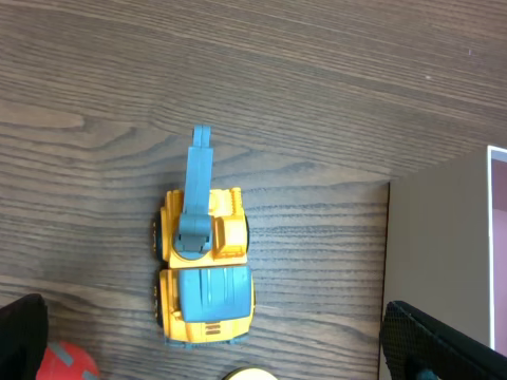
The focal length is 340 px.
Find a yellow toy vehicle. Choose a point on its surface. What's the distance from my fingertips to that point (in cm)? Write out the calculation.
Where the fingertips would meet: pixel (214, 312), depth ≈ 9.5 cm
Yellow toy vehicle: pixel (205, 291), depth ≈ 18.3 cm
Forward = object depth - fingertip depth = 18.3 - 9.5 = 8.8 cm
Right of the fingertips ≈ -0.6 cm
Down from the fingertips ≈ 2.0 cm
Distance = sqrt(forward^2 + right^2 + down^2) = sqrt(8.8^2 + (-0.6)^2 + 2.0^2) = 9.0 cm
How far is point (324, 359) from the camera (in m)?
0.253
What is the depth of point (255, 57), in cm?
30.2
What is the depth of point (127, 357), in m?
0.230
